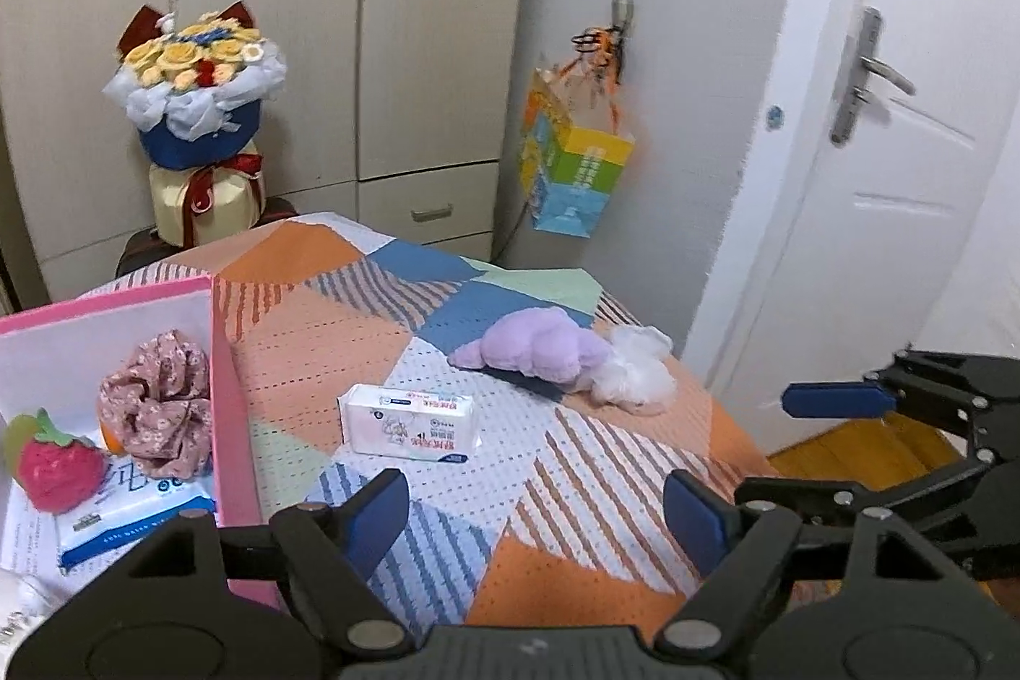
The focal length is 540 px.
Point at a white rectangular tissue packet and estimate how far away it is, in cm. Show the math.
Position in the image: (412, 424)
Edge pixels: (339, 417), (477, 430)
Apparent size = √((477 − 339)² + (430 − 417)²) = 139 px
True size ≈ 8.8 cm
Depth = focal length × true size ÷ apparent size = 540 × 8.8 ÷ 139 = 34.2 cm
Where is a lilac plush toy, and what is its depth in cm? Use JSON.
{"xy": [536, 347], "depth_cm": 36.1}
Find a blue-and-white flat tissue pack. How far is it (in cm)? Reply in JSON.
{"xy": [139, 506], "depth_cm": 24.2}
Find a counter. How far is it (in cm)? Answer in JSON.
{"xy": [583, 527], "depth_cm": 32.1}
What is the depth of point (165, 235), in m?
0.717
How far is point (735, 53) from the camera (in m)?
0.606
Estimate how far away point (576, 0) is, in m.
0.872
